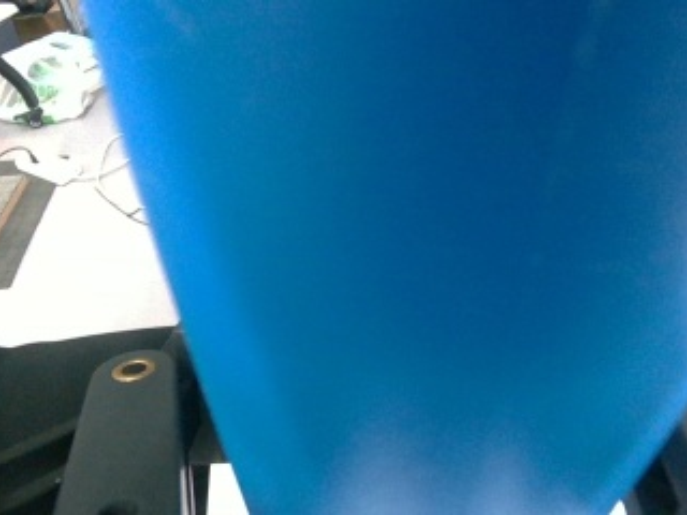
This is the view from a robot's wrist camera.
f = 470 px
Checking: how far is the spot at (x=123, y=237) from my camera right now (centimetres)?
About 167.1 cm.
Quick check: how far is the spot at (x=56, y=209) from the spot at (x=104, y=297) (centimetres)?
62.3 cm or so.
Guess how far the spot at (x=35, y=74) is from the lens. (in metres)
Roughly 2.488 m.
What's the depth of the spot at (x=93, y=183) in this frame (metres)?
Roughly 1.944 m.
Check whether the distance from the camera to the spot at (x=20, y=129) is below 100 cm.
no
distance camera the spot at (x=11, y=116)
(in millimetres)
2419 mm or so.
